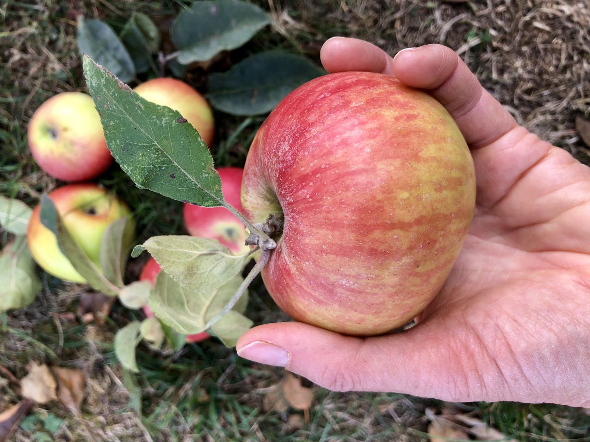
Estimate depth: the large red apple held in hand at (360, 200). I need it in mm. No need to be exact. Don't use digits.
One hundred seventy-five millimetres.
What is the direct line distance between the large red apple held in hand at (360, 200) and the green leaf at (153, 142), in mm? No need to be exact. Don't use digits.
Sixty-nine millimetres.
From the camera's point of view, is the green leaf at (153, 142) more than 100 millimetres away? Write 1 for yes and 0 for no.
1
